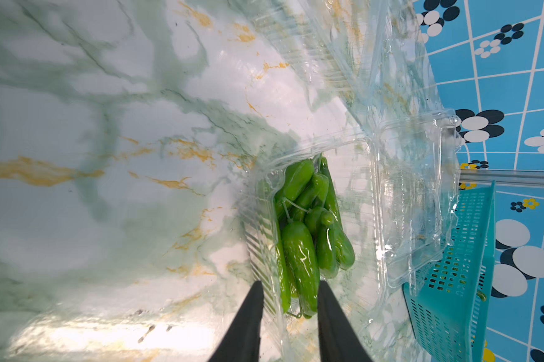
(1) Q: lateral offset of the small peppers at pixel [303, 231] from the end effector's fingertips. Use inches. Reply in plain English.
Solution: The horizontal offset in the image from the tool tip to the small peppers is 0.5 in right.
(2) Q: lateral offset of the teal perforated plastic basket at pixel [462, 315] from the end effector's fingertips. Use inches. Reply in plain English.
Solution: The horizontal offset in the image from the tool tip to the teal perforated plastic basket is 10.0 in right.
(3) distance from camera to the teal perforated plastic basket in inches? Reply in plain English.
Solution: Along the camera's viewing axis, the teal perforated plastic basket is 11.9 in out.
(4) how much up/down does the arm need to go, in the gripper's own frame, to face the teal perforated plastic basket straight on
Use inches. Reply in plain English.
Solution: To line the gripper up with the teal perforated plastic basket in its own frame, it must move 8.7 in down.
